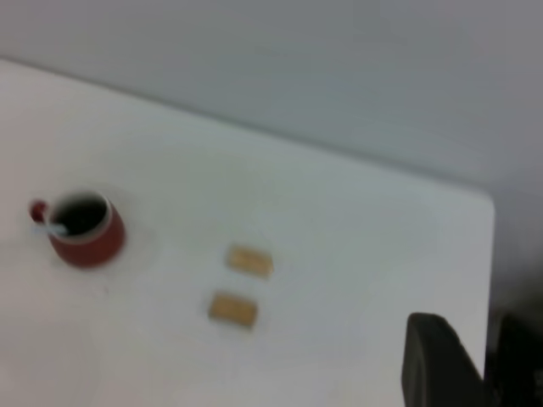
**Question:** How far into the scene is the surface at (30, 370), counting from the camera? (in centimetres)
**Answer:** It's 65 centimetres away.

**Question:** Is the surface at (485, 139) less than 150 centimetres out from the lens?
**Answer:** yes

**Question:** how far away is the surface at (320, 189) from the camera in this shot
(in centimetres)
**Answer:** Close to 83 centimetres.

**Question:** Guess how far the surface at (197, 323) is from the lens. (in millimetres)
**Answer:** 698 millimetres or so.

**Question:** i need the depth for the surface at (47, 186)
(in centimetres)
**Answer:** About 78 centimetres from the camera.

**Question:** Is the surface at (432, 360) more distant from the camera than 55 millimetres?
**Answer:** yes

